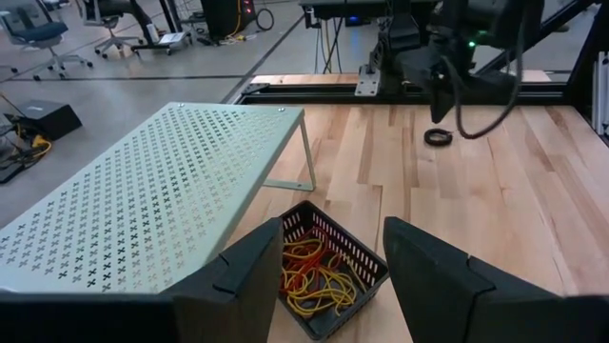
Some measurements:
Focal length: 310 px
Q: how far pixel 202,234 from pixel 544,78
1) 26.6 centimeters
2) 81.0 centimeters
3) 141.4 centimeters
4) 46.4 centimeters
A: 2
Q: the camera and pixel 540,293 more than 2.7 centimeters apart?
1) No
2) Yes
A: 2
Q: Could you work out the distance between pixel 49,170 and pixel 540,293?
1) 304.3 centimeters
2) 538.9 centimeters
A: 1
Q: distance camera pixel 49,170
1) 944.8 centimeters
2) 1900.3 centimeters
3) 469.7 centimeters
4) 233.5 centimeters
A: 4
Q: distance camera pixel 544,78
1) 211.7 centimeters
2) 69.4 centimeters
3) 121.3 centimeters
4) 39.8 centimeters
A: 2
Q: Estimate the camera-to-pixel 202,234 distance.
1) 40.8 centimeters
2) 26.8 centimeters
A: 2
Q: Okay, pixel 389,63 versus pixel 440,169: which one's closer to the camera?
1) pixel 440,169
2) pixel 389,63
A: 1
